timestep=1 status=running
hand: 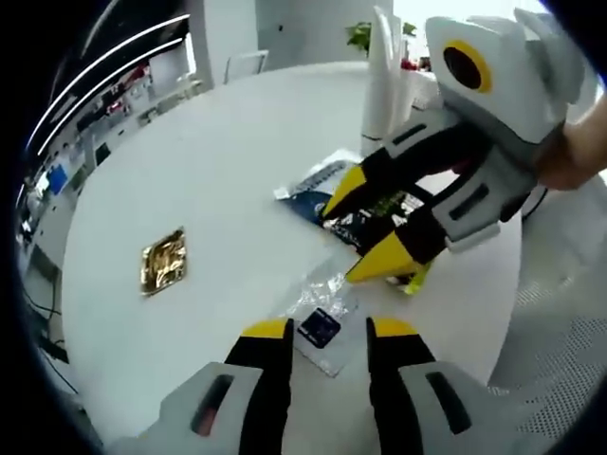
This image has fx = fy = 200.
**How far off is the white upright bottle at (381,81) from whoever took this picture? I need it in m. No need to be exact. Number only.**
0.15

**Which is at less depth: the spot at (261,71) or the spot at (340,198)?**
spot at (340,198)

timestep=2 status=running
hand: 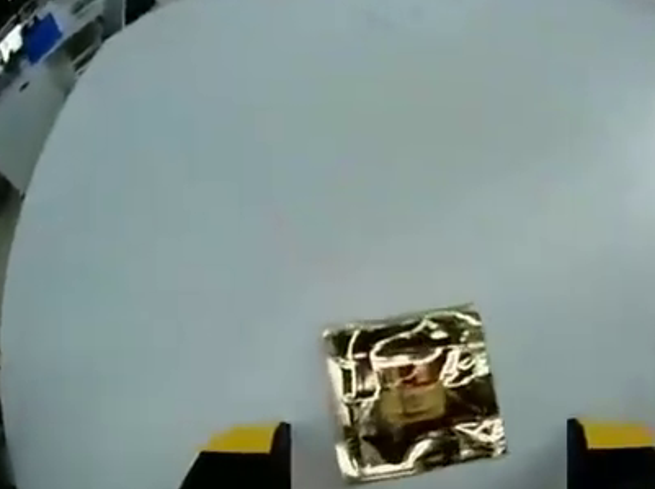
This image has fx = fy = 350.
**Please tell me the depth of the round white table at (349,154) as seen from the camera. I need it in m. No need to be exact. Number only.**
0.19

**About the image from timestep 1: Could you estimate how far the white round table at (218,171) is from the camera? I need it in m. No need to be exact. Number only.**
0.24

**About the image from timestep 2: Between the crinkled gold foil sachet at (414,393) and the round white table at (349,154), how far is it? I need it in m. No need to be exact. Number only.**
0.13

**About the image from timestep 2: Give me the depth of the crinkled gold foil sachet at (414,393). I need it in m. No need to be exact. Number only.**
0.12

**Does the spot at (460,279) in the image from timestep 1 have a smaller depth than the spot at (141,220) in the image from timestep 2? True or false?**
true

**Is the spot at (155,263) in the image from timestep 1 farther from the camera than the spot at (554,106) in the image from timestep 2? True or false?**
false

